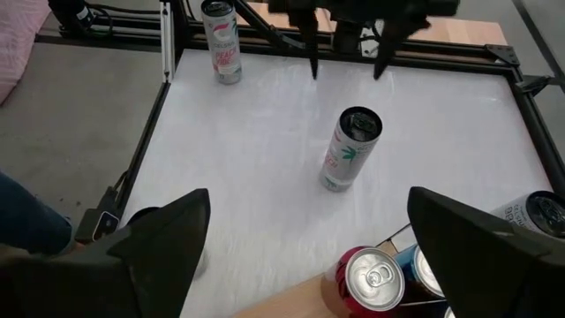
Question: How far should the jaws open to grab the white canned beverage located at (357, 131)? Reply in plain English.
Answer: The width across the white canned beverage located at (357, 131) works out to 5.2cm.

Question: Which of the black-topped can located at (534, 211) or the blue can located at (422, 291) is the shorter distance from the camera? Reply in plain English.
Answer: Comparing how far the black-topped can located at (534, 211) and the blue can located at (422, 291) are from the camera, the nearer is the blue can.

Question: Can you see whether the red can located at (364, 279) or the white canned beverage located at (357, 131) is farther from the camera? Reply in plain English.
Answer: Of the red can located at (364, 279) and the white canned beverage located at (357, 131), the camera is farther from the white canned beverage.

